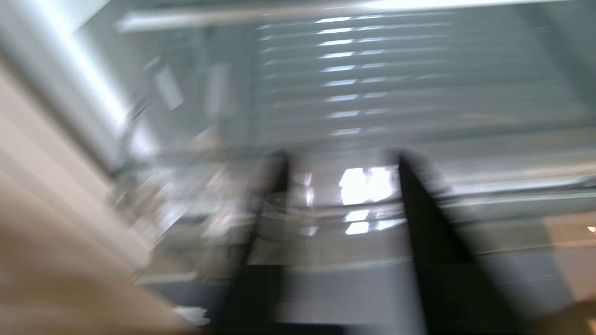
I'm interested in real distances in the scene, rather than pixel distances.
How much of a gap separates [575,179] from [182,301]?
42.2 cm

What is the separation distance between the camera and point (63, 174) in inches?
13.03

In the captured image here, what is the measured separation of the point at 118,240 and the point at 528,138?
1.562ft

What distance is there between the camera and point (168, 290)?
35.1 centimetres

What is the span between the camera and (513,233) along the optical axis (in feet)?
1.09

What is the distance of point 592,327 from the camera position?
0.95 metres

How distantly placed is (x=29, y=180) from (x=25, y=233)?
0.373ft

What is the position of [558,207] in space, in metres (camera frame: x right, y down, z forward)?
(0.264, 0.041, 0.342)

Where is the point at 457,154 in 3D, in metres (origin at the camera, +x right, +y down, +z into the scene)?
(0.161, -0.013, 0.349)

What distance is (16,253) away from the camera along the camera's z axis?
443 mm

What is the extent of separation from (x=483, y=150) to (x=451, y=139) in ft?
0.12

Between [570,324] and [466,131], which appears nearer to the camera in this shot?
[466,131]

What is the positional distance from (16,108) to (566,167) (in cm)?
48.8

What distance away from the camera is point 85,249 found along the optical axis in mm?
448

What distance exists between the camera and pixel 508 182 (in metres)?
0.34

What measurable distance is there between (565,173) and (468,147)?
3.94 inches

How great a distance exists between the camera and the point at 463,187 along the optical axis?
344 millimetres

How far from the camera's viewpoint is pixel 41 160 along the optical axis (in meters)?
0.32

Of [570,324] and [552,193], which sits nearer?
[552,193]

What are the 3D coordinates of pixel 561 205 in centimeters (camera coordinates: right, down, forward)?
(26.8, 3.9, 34.2)
